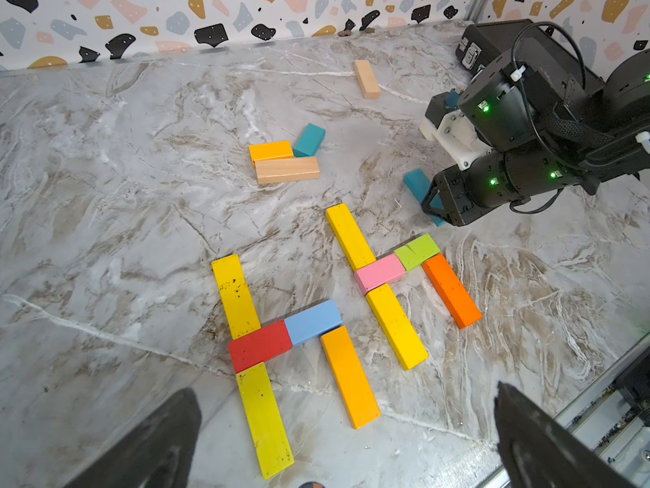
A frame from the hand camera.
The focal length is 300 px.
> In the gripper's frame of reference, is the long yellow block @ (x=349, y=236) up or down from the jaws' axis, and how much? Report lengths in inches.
The gripper's vertical error to the long yellow block @ (x=349, y=236), expressed in its own frame, is 3.6 in down.
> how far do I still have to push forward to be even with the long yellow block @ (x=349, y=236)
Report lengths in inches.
In the gripper's forward direction, the gap from the tips to the long yellow block @ (x=349, y=236) measures 11.1 in.
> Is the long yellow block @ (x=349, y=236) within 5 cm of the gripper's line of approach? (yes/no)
No.
